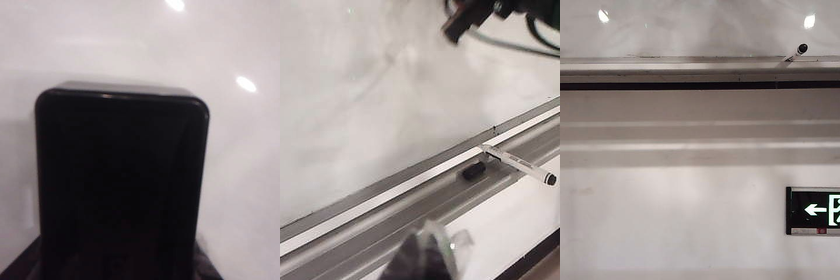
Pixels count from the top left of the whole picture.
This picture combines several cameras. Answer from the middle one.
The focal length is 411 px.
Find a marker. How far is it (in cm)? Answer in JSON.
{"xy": [518, 165], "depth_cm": 56.8}
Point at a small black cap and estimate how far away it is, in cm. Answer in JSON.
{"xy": [473, 170], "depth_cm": 57.8}
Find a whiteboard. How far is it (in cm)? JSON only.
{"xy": [288, 44], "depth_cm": 35.8}
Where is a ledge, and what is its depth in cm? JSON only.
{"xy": [434, 193], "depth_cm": 54.2}
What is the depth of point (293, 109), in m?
0.39
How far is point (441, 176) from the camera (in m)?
0.56
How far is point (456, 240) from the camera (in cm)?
120.3
